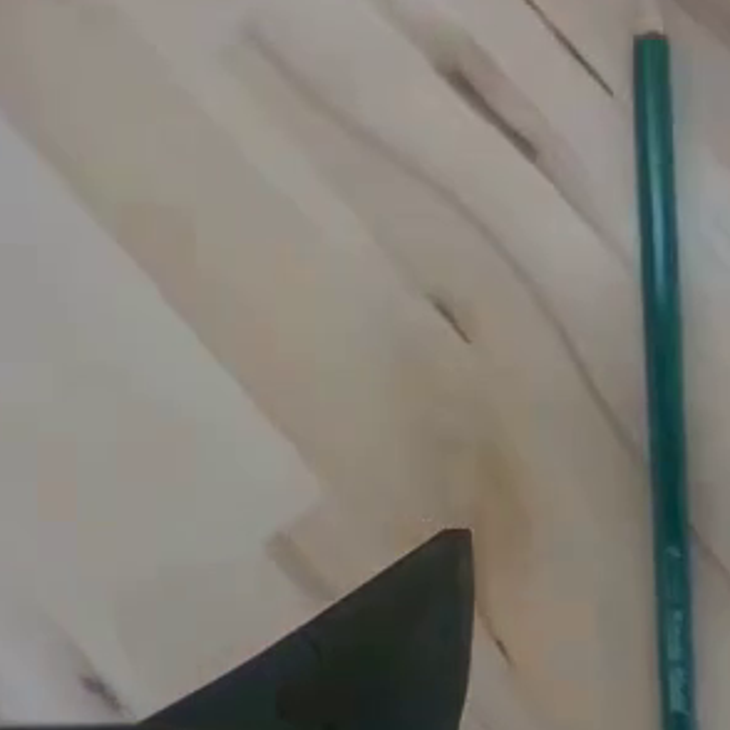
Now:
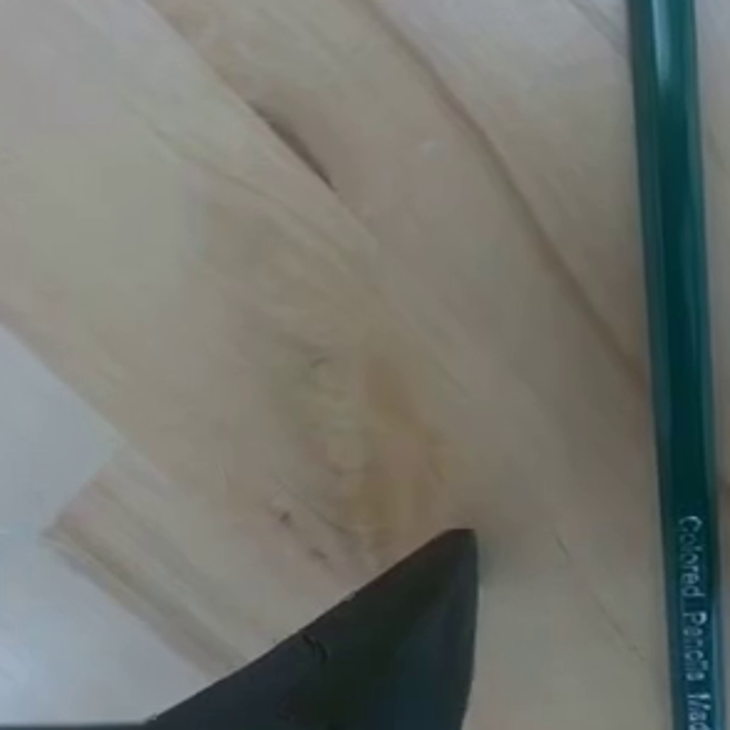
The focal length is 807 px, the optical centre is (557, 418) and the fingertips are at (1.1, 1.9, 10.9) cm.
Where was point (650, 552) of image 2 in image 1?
[644, 573]
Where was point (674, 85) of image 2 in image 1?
[666, 302]
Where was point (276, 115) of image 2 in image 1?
[439, 300]
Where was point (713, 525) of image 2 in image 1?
[687, 554]
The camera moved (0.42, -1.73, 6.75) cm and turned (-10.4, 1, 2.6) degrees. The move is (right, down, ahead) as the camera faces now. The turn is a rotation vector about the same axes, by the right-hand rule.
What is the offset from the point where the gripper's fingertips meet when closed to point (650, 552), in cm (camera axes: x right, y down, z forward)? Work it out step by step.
In image 1: (644, 573)
Lens distortion: small
Corrected for the turn = (644, 573) rotated by (10.4, -1, -2.6) degrees = (632, 421)
Shift in y = 421 - 552 = -131 px
Pixels from centre = 421 - 418 = 3 px
Depth = (focal length × move down - pixels from centre × move ahead) / shift = (807 × (-1.73) - 3 × 6.75) / (-131) = (-1396.11 - 20.25) / (-131) = -1416.36 / (-131) = 10.8 cm
Right of the camera = (x - centre x) × depth / focal length = (650 - 557) × 10.8 / 807 = 1.2 cm
Down from the camera = (y - centre y) × depth / focal length = (552 - 418) × 10.8 / 807 = 1.8 cm
Offset = (right, down, depth) - fingertips = (1.2, 1.8, 10.8) - (1.1, 1.9, 10.9) = (0.1, -0.1, -0.1) cm
If I closed now, would that point be between the fingertips? yes
